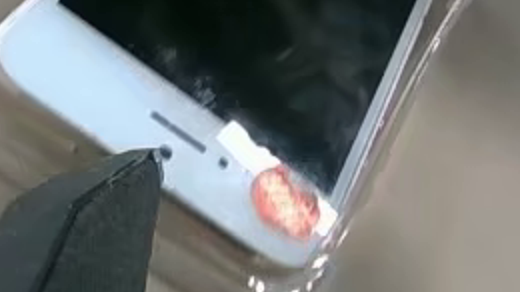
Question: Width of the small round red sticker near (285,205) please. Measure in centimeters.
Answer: Somewhere near 1.1 centimeters.

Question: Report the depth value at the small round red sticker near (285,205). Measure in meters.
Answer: That's 0.116 meters.

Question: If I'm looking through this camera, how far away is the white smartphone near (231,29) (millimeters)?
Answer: Close to 131 millimeters.

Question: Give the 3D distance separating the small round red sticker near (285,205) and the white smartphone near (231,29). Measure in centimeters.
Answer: That's roughly 3.3 centimeters.

